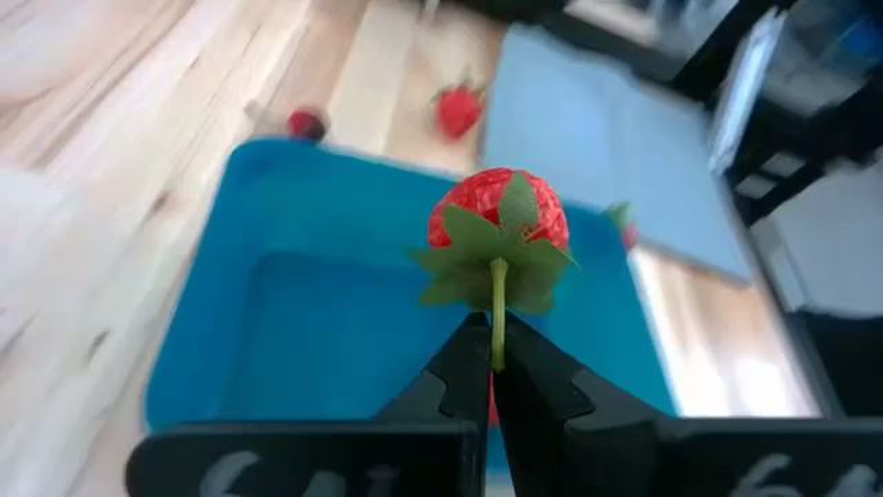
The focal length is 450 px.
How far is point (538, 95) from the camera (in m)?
0.405
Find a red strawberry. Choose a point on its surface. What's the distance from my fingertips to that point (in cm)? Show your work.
Where the fingertips would meet: at (487, 331), depth ≈ 11.0 cm
Red strawberry: at (458, 108), depth ≈ 32.2 cm
Ahead = object depth - fingertip depth = 32.2 - 11.0 = 21.2 cm
Right of the fingertips ≈ -0.1 cm
Down from the fingertips ≈ -12.3 cm
Straight-line distance = √(ahead² + right² + down²) = √(21.2² + (-0.1)² + (-12.3)²) = 24.5 cm
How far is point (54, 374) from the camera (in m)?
0.171
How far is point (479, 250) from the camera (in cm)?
10.6
